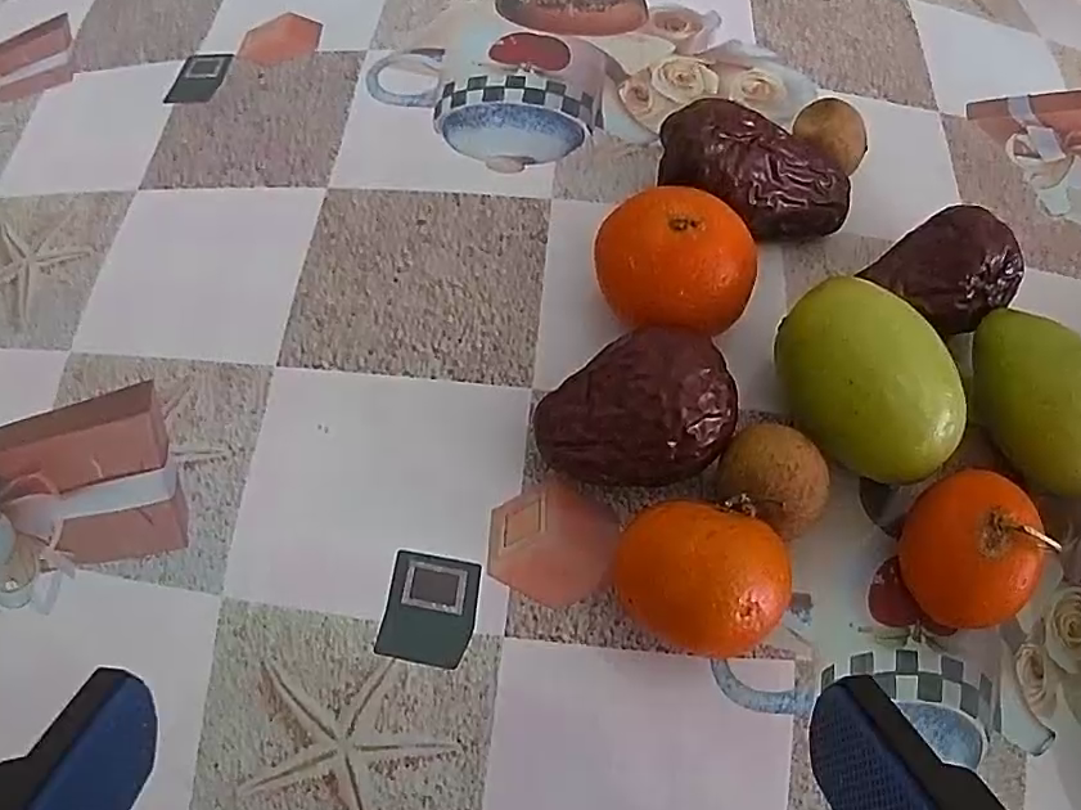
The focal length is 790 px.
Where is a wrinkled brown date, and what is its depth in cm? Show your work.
Location: (652, 405)
Endpoints: (568, 475), (720, 355)
Apparent size = sqrt((720 - 568)**2 + (475 - 355)**2) = 194 px
Physical size ~ 4.2 cm
Depth = focal length * physical size / apparent size = 790 * 4.2 / 194 = 17.1 cm
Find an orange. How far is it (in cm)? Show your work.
Location: (672, 255)
Endpoints: (593, 247), (757, 269)
Apparent size = sqrt((757 - 593)**2 + (269 - 247)**2) = 165 px
Physical size ~ 3.9 cm
Depth = focal length * physical size / apparent size = 790 * 3.9 / 165 = 18.7 cm
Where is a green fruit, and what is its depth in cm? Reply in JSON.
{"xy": [873, 388], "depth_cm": 15.5}
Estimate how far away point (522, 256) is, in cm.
20.9
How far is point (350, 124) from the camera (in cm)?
23.2
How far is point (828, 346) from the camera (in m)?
0.16
